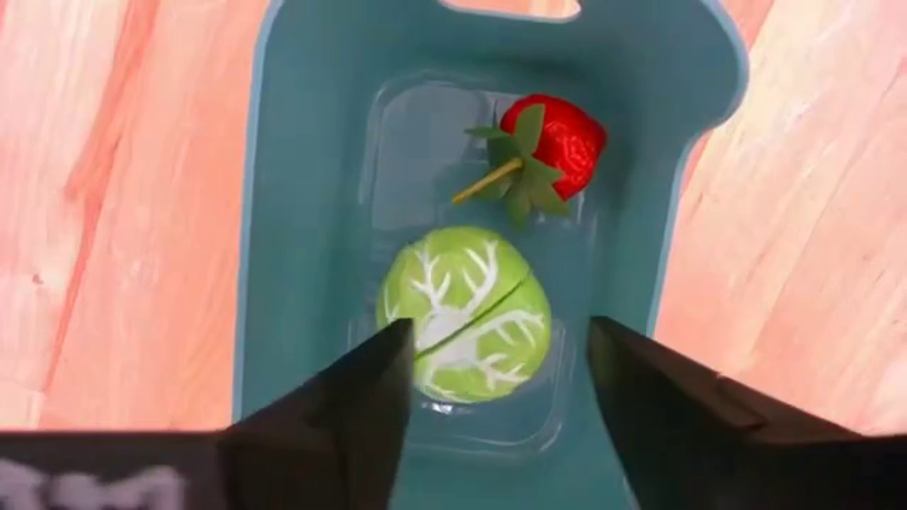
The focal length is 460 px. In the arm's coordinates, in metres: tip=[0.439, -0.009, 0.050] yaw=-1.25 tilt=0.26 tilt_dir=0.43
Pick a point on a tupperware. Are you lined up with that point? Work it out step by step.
Tupperware: at (386, 72)
Where the gripper would land: (496, 319)
Gap right in the image ≈ -0.035 m
Gap up in the image ≈ 0.076 m
Image right, in the arm's axes = (cos(yaw), sin(yaw)) = (cos(-1.25), sin(-1.25)) = (0.315, -0.949)
Image up, in the arm's axes = (-sin(yaw), cos(yaw)) = (0.949, 0.315)
Move = gap right · image right + gap up · image up = -0.035 · (0.315, -0.949) + 0.076 · (0.949, 0.315) = (0.061, 0.057) m
Target = tip + move = (0.439, -0.009) + (0.061, 0.057) = (0.500, 0.048) m
Length of the move = √(0.061² + 0.057²) = 0.083 m
Lined up (within 0.02 m)? 0.083 ≥ 0.02, so no
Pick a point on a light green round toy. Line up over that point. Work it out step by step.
Light green round toy: at (461, 285)
Where the gripper would land: (496, 319)
Gap right in the image ≈ -0.009 m
Gap up in the image ≈ 0.009 m
Image right, in the arm's axes = (cos(yaw), sin(yaw)) = (cos(-1.25), sin(-1.25)) = (0.315, -0.949)
Image up, in the arm's axes = (-sin(yaw), cos(yaw)) = (0.949, 0.315)
Move = gap right · image right + gap up · image up = -0.009 · (0.315, -0.949) + 0.009 · (0.949, 0.315) = (0.006, 0.011) m
Target = tip + move = (0.439, -0.009) + (0.006, 0.011) = (0.445, 0.002) m
Length of the move = √(0.006² + 0.011²) = 0.013 m
Lined up already (within 0.02 m)? 0.013 < 0.02, so yes
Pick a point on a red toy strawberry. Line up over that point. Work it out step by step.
Red toy strawberry: at (546, 143)
Where the gripper would land: (496, 319)
Gap right in the image ≈ 0.015 m
Gap up in the image ≈ 0.050 m
Image right, in the arm's axes = (cos(yaw), sin(yaw)) = (cos(-1.25), sin(-1.25)) = (0.315, -0.949)
Image up, in the arm's axes = (-sin(yaw), cos(yaw)) = (0.949, 0.315)
Move = gap right · image right + gap up · image up = 0.015 · (0.315, -0.949) + 0.050 · (0.949, 0.315) = (0.052, 0.002) m
Target = tip + move = (0.439, -0.009) + (0.052, 0.002) = (0.491, -0.007) m
Length of the move = √(0.052² + 0.002²) = 0.052 m
Lined up already (within 0.02 m)? 0.052 ≥ 0.02, so no
